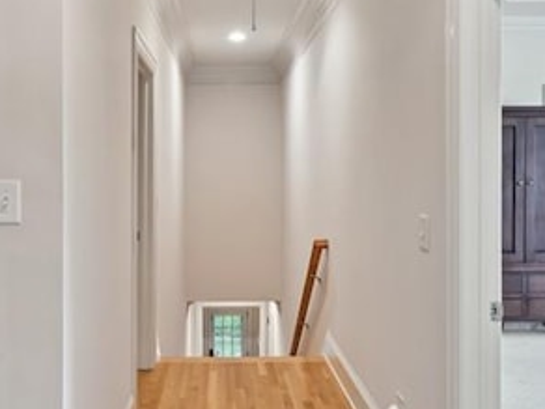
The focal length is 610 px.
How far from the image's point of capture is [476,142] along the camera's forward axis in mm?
1965

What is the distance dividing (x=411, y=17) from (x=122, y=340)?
76.1 inches

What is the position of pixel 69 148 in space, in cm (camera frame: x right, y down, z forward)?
(-64, -18, 187)

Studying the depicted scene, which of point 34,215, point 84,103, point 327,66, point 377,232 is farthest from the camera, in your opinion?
point 327,66

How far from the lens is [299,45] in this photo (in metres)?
5.67

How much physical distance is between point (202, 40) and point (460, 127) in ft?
14.7

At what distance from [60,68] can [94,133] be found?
0.49 meters

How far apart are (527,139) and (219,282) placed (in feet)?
12.3

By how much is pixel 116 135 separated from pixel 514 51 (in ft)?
14.7

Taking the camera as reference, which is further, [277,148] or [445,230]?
[277,148]

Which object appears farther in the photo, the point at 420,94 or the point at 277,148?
the point at 277,148

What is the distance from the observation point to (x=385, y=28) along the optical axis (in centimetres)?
285

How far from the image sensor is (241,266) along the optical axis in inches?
295

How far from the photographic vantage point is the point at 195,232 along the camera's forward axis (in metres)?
7.42

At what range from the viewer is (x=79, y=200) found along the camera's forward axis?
2005mm

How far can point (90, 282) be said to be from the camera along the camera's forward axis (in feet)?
7.16

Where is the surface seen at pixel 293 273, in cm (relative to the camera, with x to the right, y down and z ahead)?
(21, 72, 644)

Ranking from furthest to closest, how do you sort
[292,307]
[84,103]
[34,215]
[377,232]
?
[292,307], [377,232], [84,103], [34,215]

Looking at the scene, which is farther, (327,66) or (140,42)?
(327,66)

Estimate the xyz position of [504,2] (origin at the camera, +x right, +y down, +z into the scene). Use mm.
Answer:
(1915, -1680, 5256)

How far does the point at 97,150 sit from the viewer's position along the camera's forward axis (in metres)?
2.32

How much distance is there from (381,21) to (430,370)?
160 cm

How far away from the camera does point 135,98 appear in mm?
3259
